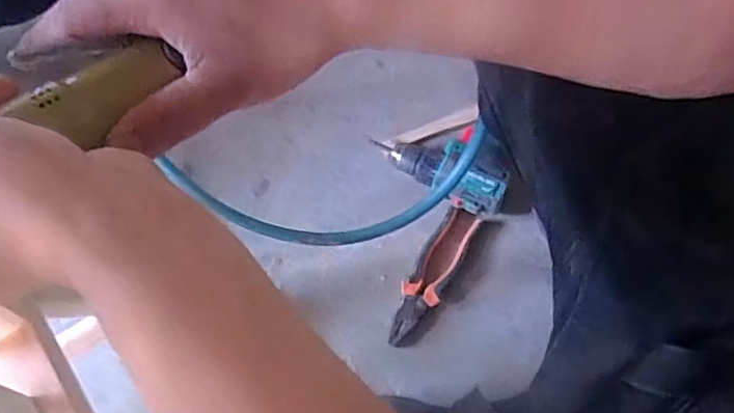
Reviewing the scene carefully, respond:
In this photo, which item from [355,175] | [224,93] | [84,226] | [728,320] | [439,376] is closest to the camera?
[84,226]

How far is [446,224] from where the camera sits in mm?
815

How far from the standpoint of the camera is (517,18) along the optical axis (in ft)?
0.977

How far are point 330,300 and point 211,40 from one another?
22.25 inches

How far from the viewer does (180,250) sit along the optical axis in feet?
0.740

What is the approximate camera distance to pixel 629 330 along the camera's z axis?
15.54 inches

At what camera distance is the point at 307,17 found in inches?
11.17

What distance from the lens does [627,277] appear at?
1.277ft

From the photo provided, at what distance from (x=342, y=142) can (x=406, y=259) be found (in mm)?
186

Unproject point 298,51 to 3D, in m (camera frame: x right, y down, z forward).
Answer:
(-0.032, -0.071, 0.291)

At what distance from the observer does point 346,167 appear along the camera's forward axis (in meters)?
0.860

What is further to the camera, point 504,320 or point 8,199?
point 504,320

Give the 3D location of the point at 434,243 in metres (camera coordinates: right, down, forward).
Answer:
(0.087, 0.048, 0.813)

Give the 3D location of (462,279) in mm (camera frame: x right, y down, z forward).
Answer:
(121, 93, 803)

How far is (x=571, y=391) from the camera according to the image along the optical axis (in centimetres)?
44.6

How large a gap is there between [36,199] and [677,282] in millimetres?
344

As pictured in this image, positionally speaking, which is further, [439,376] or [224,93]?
[439,376]

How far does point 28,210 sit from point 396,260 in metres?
0.627

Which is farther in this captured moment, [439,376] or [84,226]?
[439,376]

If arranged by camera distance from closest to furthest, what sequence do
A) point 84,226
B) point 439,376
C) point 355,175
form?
1. point 84,226
2. point 439,376
3. point 355,175

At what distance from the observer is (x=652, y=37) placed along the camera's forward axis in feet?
1.004

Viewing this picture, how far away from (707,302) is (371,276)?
18.99 inches

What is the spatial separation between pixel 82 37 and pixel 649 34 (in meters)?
0.263
